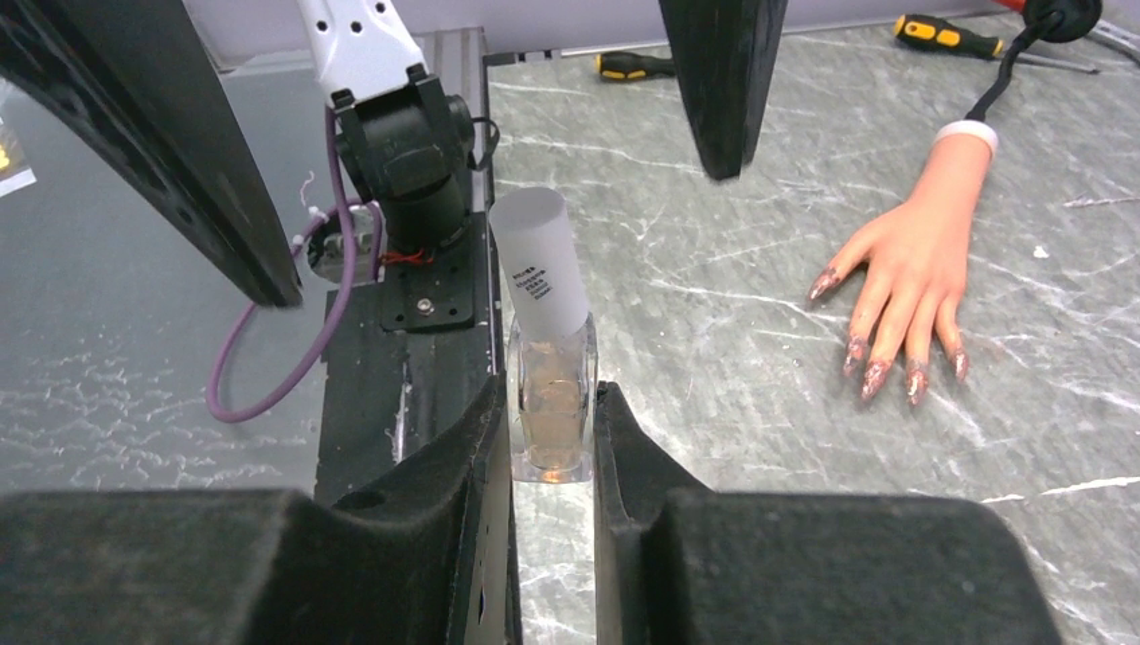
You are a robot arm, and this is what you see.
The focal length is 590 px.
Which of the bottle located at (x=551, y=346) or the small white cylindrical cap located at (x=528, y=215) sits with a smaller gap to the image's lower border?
The bottle.

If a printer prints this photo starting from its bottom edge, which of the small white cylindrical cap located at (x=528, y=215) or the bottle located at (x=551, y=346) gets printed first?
The bottle.

